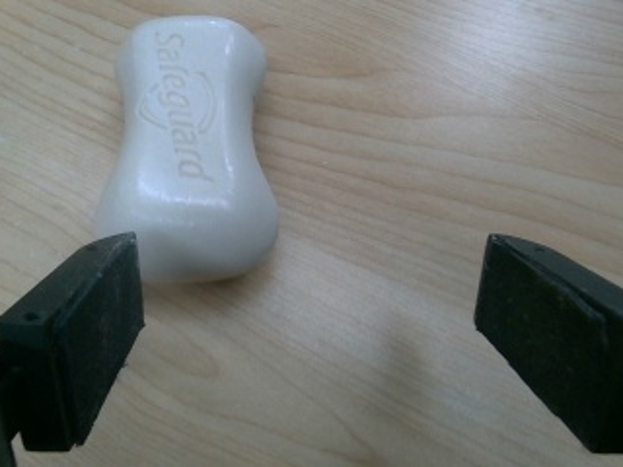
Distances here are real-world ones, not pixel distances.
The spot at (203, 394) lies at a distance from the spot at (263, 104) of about 10.4 cm.
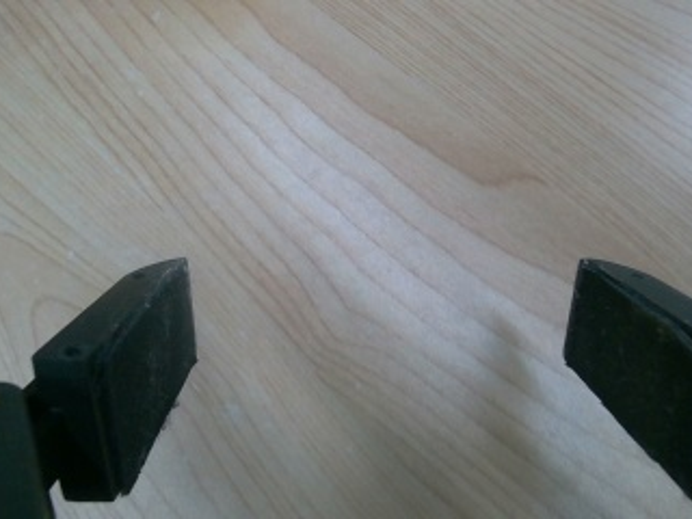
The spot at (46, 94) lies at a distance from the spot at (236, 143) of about 7.2 cm.
